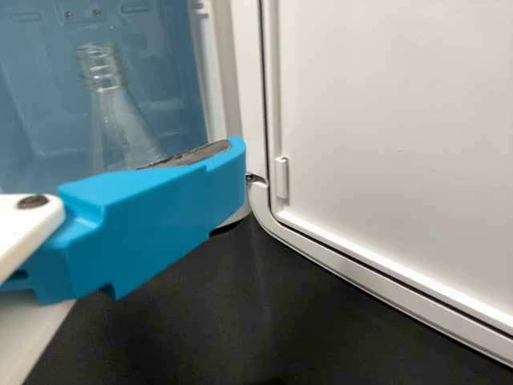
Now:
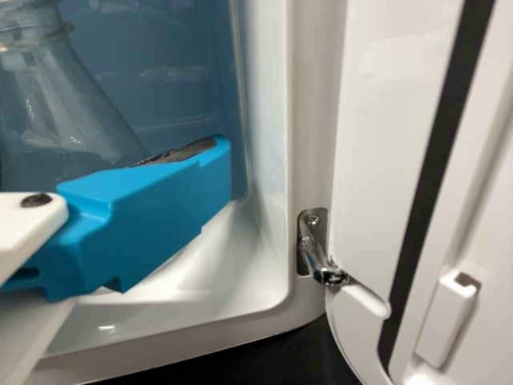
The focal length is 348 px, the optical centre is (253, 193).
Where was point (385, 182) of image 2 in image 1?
[256, 128]
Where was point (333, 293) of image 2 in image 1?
[249, 188]
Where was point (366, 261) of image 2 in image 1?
[257, 164]
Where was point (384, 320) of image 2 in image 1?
[267, 188]
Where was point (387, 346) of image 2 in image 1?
[269, 200]
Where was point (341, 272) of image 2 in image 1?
[251, 174]
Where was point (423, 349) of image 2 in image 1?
[278, 192]
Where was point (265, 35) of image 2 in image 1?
[212, 80]
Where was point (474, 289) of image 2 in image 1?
[285, 160]
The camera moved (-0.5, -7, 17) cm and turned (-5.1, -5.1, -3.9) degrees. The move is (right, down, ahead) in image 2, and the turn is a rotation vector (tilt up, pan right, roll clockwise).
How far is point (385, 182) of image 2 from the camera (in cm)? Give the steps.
Same point in image 1: (256, 128)
Lens distortion: small
Without the rotation = (256, 128) rotated by (5.1, 5.1, 3.9) degrees = (293, 96)
Shift in x = 293 - 385 = -92 px
Pixels from centre = 293 - 253 = 40 px
Depth = (focal length · move right - pixels from centre · move ahead) / shift = (348 · (-0.5) - 40 · 17) / (-92) = (-174 - 680) / (-92) = -854 / (-92) = 9.3 cm
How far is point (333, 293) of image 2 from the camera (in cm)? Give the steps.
Same point in image 1: (249, 188)
Lens distortion: small
Without the rotation = (249, 188) rotated by (5.1, 5.1, 3.9) degrees = (282, 158)
Shift in y = 158 - 293 = -135 px
Pixels from centre = 158 - 193 = -35 px
Depth = (focal length · move down - pixels from centre · move ahead) / shift = (348 · (-7) - (-35) · 17) / (-135) = (-2436 - (-595)) / (-135) = -1841 / (-135) = 13.6 cm
